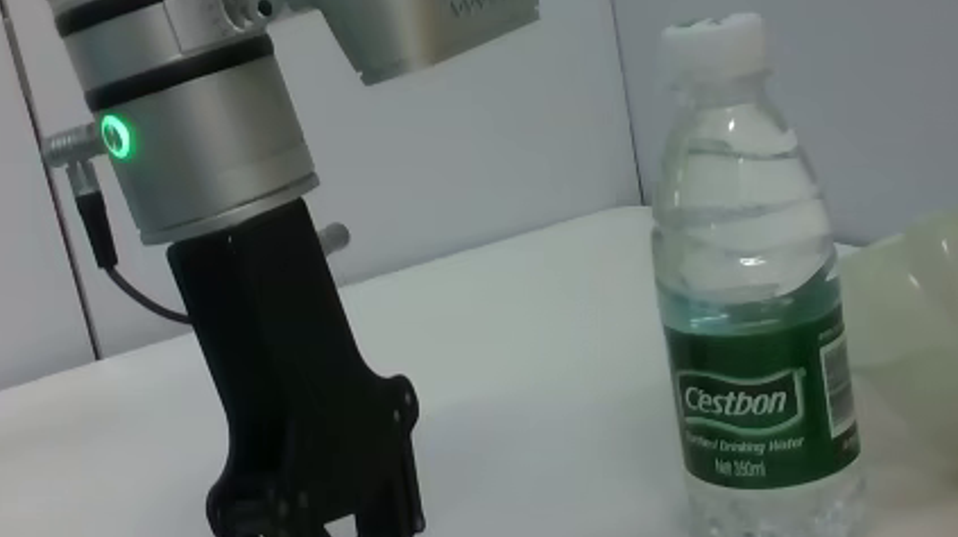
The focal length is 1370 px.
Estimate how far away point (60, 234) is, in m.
0.837
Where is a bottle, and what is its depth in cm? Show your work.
Position in the image: (746, 257)
Opposite edges: (661, 300), (836, 278)
Apparent span = sqrt((836 - 661)^2 + (300 - 278)^2) = 176 px
Physical span ≈ 5.6 cm
Depth = focal length * physical span / apparent span = 1370 * 5.6 / 176 = 43.6 cm
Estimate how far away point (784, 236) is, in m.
0.427
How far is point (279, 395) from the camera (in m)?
0.388
